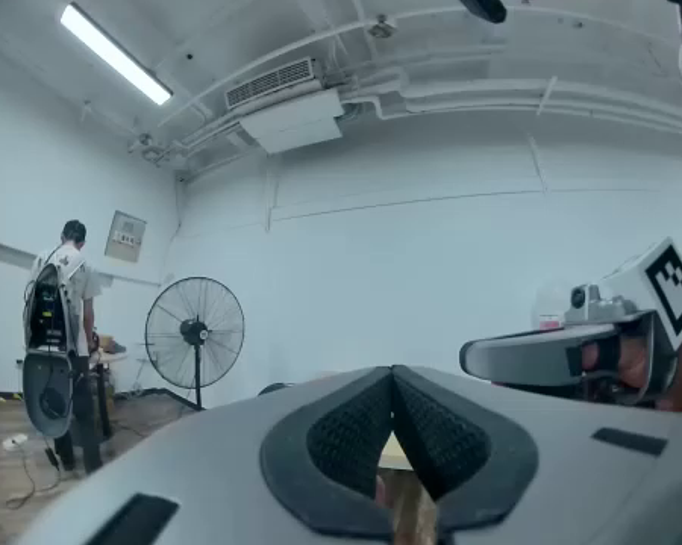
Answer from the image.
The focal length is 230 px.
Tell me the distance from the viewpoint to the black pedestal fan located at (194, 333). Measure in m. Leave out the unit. 1.58
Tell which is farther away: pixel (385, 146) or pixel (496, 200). pixel (385, 146)
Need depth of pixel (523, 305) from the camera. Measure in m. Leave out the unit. 1.38
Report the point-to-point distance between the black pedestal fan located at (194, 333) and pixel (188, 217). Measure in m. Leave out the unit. 2.32
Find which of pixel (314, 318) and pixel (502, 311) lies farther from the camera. pixel (314, 318)
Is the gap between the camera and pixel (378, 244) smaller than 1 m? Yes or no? No
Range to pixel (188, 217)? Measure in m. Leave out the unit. 3.15
